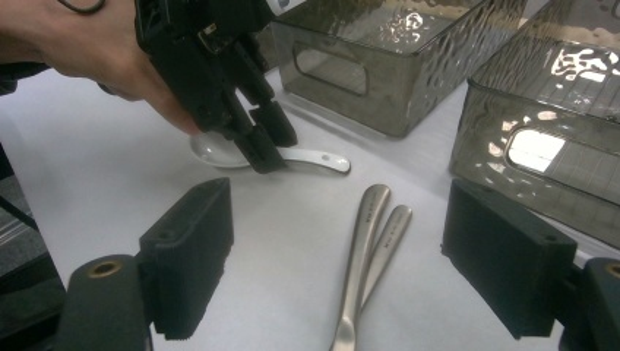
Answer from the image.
What depth would a depth sensor at the camera report for the spoon @ (315, 157)? Measure in centimeters. Return JSON.
=> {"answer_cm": 26.0}
What's the distance from my viewpoint to pixel (100, 218)? Measure in centimeters. Return JSON.
=> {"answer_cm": 24.7}
What depth does the camera see pixel (455, 196) at? Measure in centimeters. Return JSON.
=> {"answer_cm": 9.6}
distance camera pixel (519, 193)
Measure in centimeters. Return JSON.
=> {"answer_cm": 20.4}
Depth of pixel (304, 15) from the viewer? Measure in centimeters. Return JSON.
=> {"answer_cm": 32.4}
How far does the spoon @ (315, 157) sit from pixel (100, 218)? Measure in centimeters. Return JSON.
=> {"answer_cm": 17.6}
How much distance separates the camera from pixel (350, 246)? Measure in centimeters. Return JSON.
=> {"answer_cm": 20.7}
Roughly how much farther back than pixel (316, 332) is pixel (258, 192)? Measure in centimeters. Return JSON.
=> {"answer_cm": 7.5}
